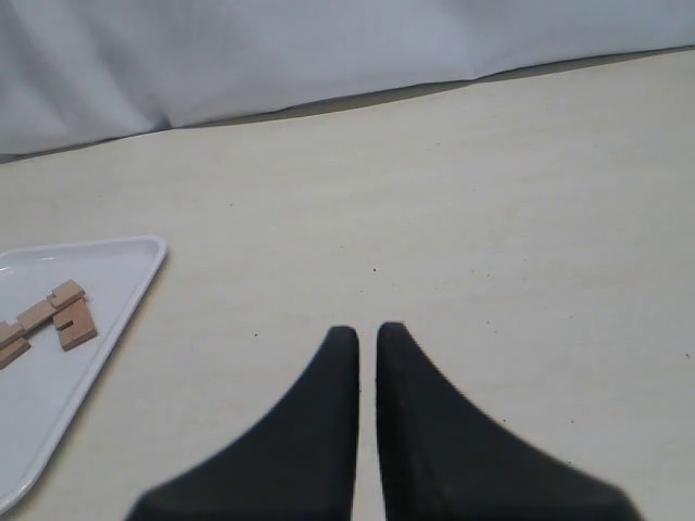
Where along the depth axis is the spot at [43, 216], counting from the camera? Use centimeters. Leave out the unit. 59.5
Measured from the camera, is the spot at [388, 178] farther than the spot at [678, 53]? nope
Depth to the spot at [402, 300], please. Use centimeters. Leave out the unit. 38.1
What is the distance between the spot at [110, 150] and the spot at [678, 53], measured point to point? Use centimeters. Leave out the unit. 69.9
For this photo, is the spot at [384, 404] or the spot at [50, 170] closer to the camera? spot at [384, 404]
